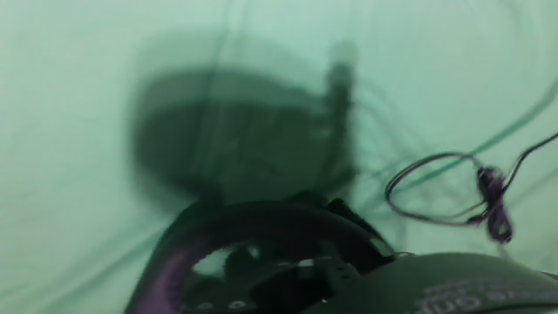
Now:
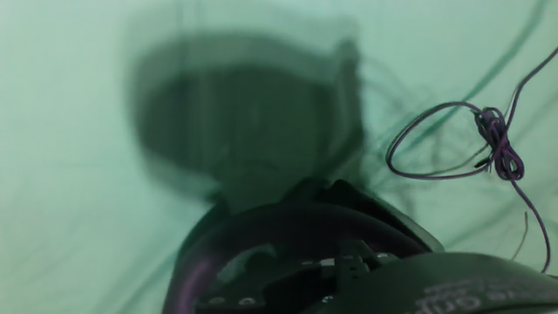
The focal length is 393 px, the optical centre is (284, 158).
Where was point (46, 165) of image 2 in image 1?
[56, 114]
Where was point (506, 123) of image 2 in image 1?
[503, 186]
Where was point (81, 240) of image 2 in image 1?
[68, 199]
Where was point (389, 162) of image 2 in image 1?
[388, 195]
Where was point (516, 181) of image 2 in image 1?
[504, 243]
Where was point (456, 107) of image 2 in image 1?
[460, 159]
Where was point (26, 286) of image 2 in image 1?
out of view
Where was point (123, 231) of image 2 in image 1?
[112, 200]
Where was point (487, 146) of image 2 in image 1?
[484, 202]
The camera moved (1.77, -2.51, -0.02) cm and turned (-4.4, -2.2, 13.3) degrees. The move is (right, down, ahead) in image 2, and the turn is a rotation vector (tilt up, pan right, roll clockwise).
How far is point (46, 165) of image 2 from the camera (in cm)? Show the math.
Same point in image 1: (56, 114)
Lens distortion: small
Corrected for the turn = (56, 114) rotated by (4.4, 2.2, -13.3) degrees = (67, 136)
Shift in y = 136 - 165 = -29 px
Pixels from centre = 136 - 158 = -22 px
Depth = (focal length * move down - pixels from centre * move ahead) / shift = (393 * (-2.51) - (-22) * (-0.02)) / (-29) = (-986.43 - 0.44) / (-29) = -986.87 / (-29) = 34.0 cm
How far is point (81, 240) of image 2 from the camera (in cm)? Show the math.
Same point in image 1: (68, 199)
Lens distortion: small
Corrected for the turn = (68, 199) rotated by (4.4, 2.2, -13.3) degrees = (100, 214)
Shift in y = 214 - 240 = -26 px
Pixels from centre = 214 - 158 = 56 px
Depth = (focal length * move down - pixels from centre * move ahead) / shift = (393 * (-2.51) - 56 * (-0.02)) / (-26) = (-986.43 - (-1.12)) / (-26) = -985.31 / (-26) = 37.9 cm
